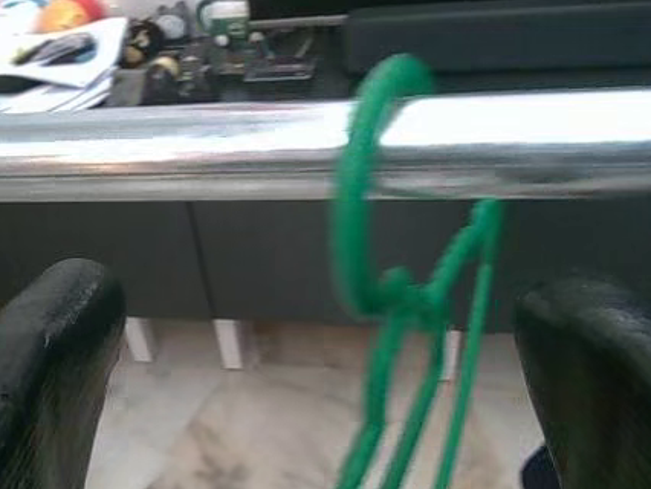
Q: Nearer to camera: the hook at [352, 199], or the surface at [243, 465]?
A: hook at [352, 199]
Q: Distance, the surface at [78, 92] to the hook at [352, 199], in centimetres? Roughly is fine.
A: 83
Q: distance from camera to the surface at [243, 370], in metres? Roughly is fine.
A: 1.16
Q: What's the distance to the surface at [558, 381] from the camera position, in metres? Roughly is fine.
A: 0.09
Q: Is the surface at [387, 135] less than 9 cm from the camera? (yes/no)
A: No
